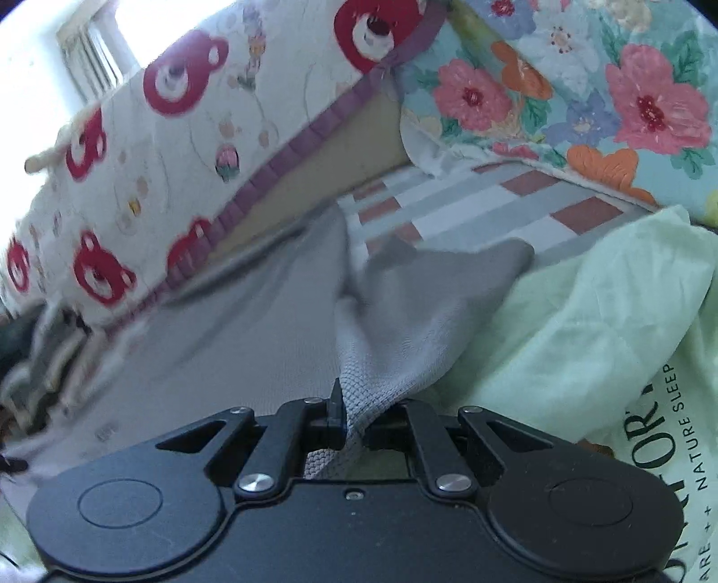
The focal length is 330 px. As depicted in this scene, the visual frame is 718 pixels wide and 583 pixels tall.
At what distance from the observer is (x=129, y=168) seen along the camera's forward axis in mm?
630

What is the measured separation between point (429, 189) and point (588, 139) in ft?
0.858

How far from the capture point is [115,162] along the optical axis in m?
0.618

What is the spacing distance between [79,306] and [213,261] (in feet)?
1.862

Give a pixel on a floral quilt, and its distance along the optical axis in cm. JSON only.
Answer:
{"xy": [584, 85], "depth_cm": 29.9}

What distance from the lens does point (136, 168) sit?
632 millimetres

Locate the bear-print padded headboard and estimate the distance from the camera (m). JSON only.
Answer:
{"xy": [189, 121], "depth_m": 0.592}

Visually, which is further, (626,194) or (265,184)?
(265,184)

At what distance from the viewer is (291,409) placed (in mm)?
91

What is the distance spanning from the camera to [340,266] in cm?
39.2

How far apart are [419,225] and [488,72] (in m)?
0.405

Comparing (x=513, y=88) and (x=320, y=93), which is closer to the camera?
(x=513, y=88)

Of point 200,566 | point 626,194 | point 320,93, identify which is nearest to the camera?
point 200,566

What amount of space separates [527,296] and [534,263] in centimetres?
8.3

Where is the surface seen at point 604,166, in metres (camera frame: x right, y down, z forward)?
(0.270, -0.157, 0.261)

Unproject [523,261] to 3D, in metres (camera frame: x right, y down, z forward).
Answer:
(0.133, -0.039, 0.238)

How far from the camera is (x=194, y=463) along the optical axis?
0.058 metres

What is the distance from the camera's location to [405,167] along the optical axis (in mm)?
658

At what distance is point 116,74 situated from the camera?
149.0 centimetres
